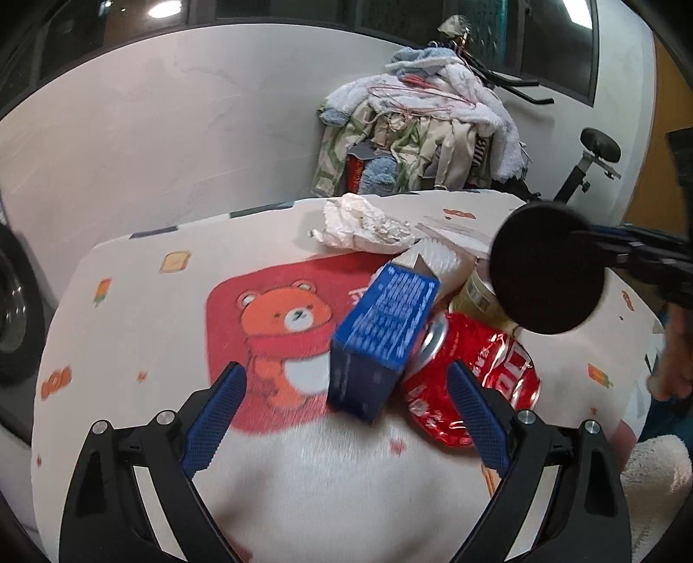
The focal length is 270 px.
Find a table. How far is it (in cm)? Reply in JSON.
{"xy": [130, 303], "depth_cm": 23.3}
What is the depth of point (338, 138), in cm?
95.1
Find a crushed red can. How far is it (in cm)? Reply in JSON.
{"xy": [456, 348], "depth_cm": 17.0}
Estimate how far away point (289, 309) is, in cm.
25.1
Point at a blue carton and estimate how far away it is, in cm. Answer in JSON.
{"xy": [381, 338], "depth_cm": 13.4}
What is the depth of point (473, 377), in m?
0.10
